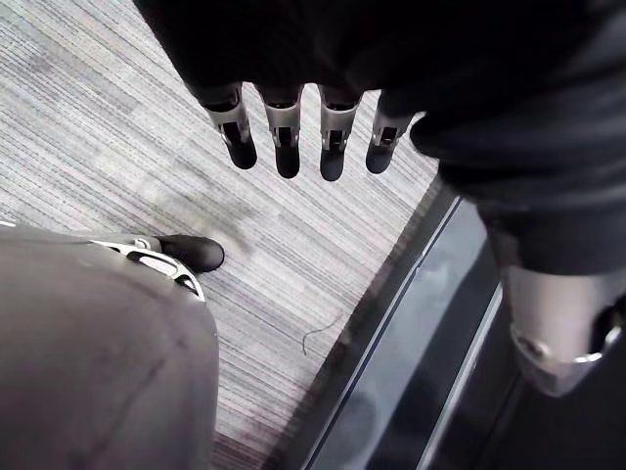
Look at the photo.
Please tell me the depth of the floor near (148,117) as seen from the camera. 21.3in
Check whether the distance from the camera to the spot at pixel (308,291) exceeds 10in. Yep
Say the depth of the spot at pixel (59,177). 19.7in
